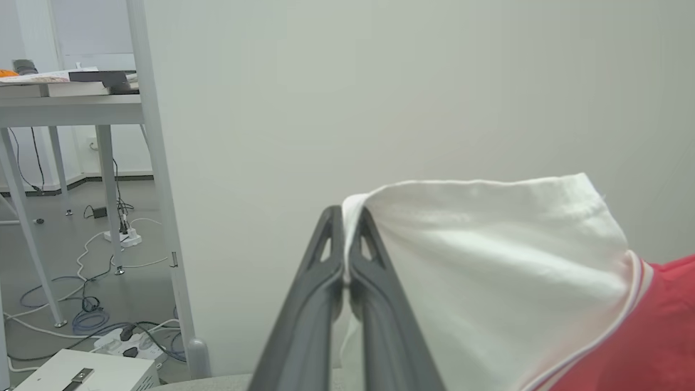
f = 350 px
Q1. What is the true 3D distance from pixel x=599, y=105 to pixel x=49, y=7?
A: 194.0 cm
B: 295.8 cm
A1. B: 295.8 cm

Q2. Pixel x=134, y=186 — depth?
A: 604.4 cm
B: 277.3 cm
C: 1317.2 cm
A2. B: 277.3 cm

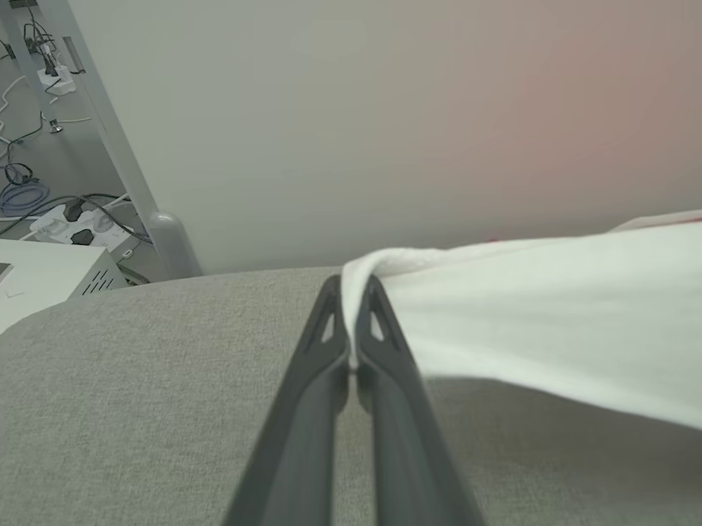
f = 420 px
Q3. What is the true 3D distance from pixel x=173, y=25 to pixel x=113, y=363?
A: 14.5 cm
B: 29.2 cm
A3. B: 29.2 cm

Q4. Pixel x=113, y=363 — depth?
A: 3.6 cm
B: 12.6 cm
C: 23.7 cm
D: 6.7 cm
A4. C: 23.7 cm

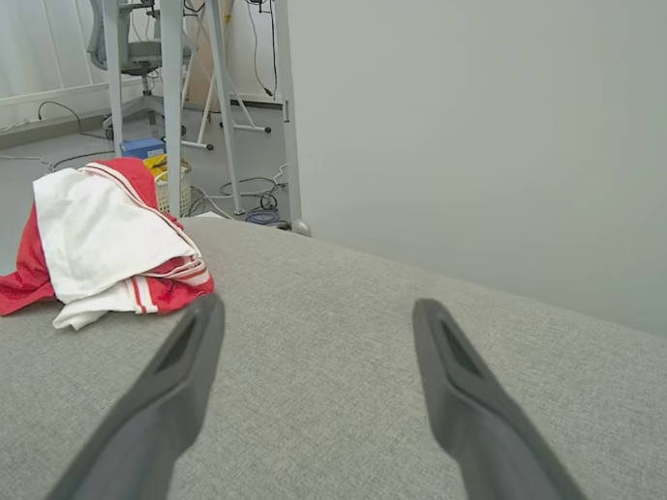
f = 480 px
Q5. What is the true 3D distance from pixel x=11, y=403 to pixel x=334, y=204?
A: 12.7 cm
B: 5.9 cm
C: 27.1 cm
D: 58.1 cm
A5. D: 58.1 cm

Q6. Pixel x=106, y=479 — depth?
A: 6.2 cm
B: 17.5 cm
C: 12.4 cm
D: 8.8 cm
A6. A: 6.2 cm

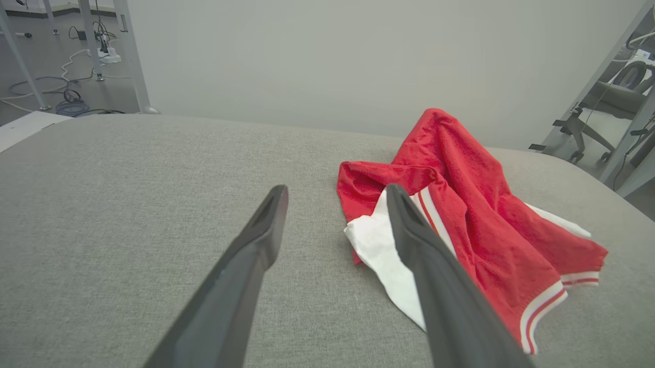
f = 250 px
Q7. What is the true 3D distance from pixel x=137, y=314 to pixel x=93, y=202?
A: 24.2 cm
B: 13.7 cm
C: 7.8 cm
A7. B: 13.7 cm

Q8. Pixel x=137, y=314 — depth?
A: 17.4 cm
B: 11.3 cm
A8. A: 17.4 cm

